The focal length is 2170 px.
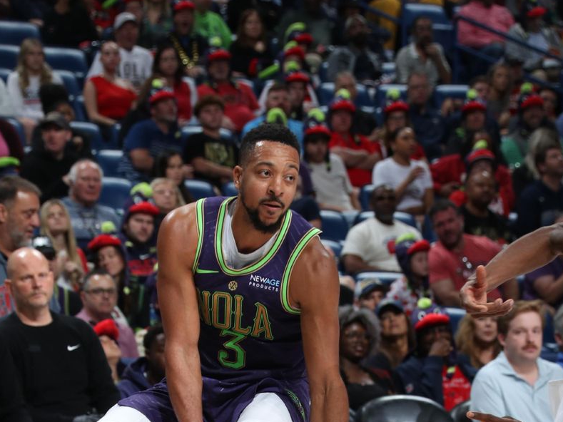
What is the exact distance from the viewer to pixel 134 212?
15.7 m

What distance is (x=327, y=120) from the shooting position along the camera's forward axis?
827 inches

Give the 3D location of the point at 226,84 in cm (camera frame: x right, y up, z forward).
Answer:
(-54, 124, 2120)

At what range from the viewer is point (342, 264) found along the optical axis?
17125mm

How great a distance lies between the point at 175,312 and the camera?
25.4 feet

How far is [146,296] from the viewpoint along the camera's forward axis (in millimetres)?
14718

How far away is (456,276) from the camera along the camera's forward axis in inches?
637

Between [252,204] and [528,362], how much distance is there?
169 inches

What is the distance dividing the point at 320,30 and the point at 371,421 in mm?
14773

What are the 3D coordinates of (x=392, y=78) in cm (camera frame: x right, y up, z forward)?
(125, 150, 2442)

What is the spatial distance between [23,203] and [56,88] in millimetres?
7515

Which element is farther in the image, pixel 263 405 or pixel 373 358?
pixel 373 358

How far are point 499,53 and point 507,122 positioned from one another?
2648 mm

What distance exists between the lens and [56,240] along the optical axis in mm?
14601

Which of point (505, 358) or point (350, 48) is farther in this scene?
point (350, 48)

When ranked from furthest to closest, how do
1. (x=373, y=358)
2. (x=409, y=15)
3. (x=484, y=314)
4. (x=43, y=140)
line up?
(x=409, y=15) → (x=43, y=140) → (x=373, y=358) → (x=484, y=314)

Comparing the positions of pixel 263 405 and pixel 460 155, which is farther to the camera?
pixel 460 155

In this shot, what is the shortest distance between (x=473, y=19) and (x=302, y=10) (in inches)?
93.7

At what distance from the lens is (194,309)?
7.77 meters

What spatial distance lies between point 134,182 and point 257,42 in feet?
18.0

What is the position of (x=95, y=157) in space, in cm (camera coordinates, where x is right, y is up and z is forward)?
(-158, 46, 1842)

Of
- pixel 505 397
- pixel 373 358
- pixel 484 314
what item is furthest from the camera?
pixel 373 358

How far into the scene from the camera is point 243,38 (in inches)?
906
